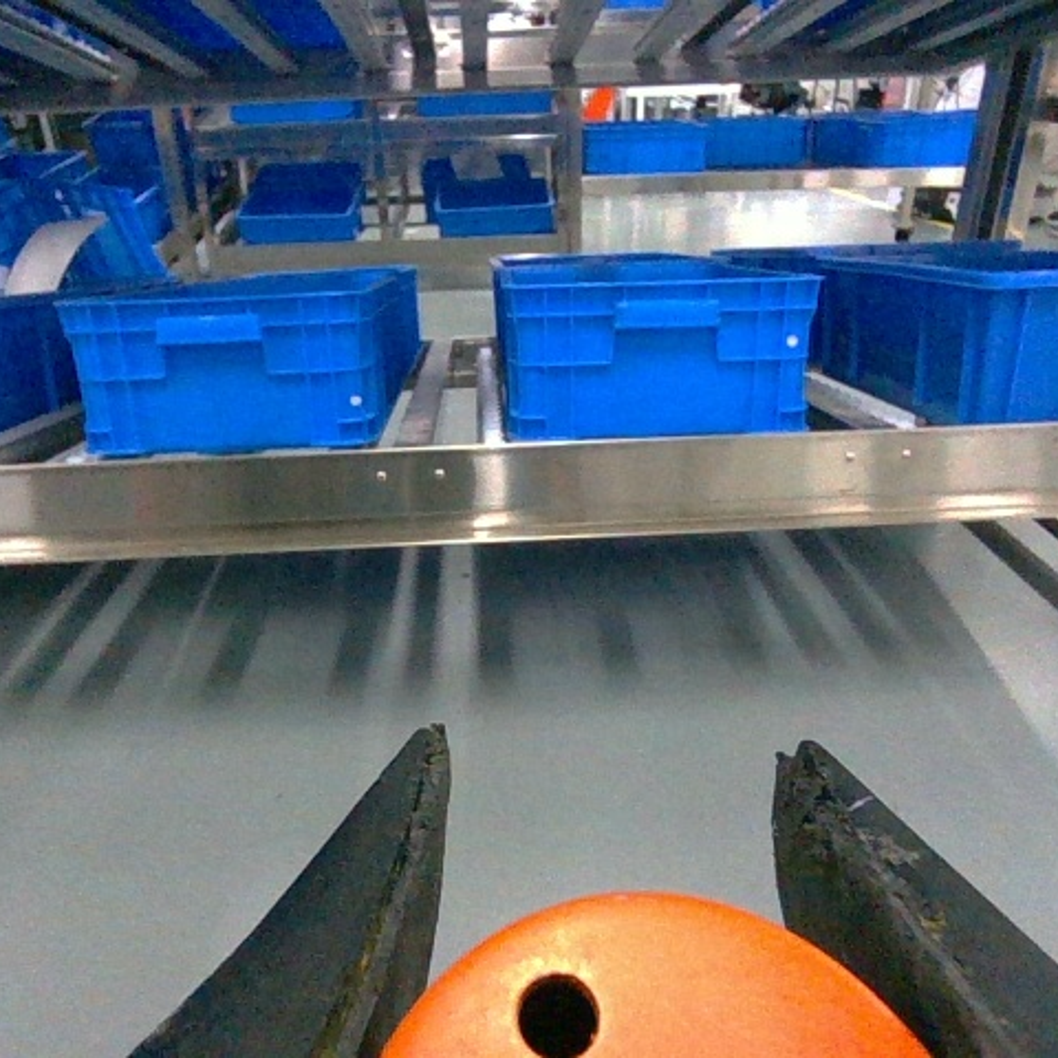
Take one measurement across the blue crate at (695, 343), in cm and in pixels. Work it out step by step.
Physical size ≈ 30.8 cm
Edge pixels: (503, 349), (805, 341)
Size in pixels = √((805 - 503)² + (349 - 341)²) = 302 px
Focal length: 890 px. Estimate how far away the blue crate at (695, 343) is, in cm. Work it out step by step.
Depth = focal length × physical size / size in pixels = 890 × 30.8 / 302 = 90.8 cm
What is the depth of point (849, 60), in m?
1.539
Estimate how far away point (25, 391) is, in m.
1.104
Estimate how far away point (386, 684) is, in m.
1.139
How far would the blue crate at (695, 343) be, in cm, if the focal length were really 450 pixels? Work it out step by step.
Depth = focal length × physical size / size in pixels = 450 × 30.8 / 302 = 45.9 cm
